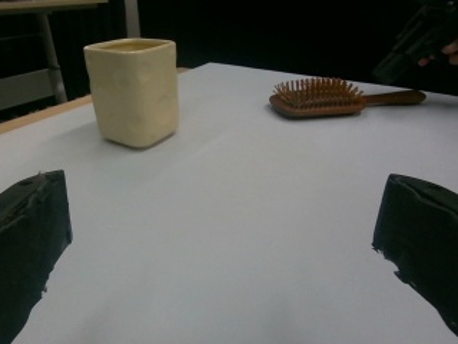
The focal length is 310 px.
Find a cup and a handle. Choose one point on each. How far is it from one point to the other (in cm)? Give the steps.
Cup: pixel (130, 63), depth ≈ 30.9 cm
Handle: pixel (411, 96), depth ≈ 47.9 cm
Difference in the image plane ≈ 40.2 cm
Depth difference = 47.9 - 30.9 = 17.0 cm
Total distance = √(difference in the image plane² + depth difference²) = √(40.2² + 17.0²) = 43.6 cm
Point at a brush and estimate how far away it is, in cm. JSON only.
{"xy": [314, 96], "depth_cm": 45.0}
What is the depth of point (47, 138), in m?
0.401
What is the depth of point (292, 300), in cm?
19.0
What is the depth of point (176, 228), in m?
0.248
